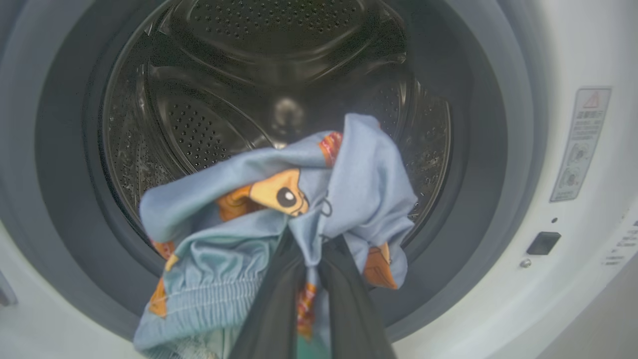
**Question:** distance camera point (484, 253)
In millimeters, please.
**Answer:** About 177 mm.

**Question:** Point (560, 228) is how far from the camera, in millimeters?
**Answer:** About 178 mm.

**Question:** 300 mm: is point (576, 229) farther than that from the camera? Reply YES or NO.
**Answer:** NO.

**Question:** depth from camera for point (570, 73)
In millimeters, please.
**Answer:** About 119 mm.

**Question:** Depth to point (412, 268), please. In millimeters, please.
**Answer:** About 228 mm.

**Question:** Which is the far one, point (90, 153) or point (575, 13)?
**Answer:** Point (90, 153).

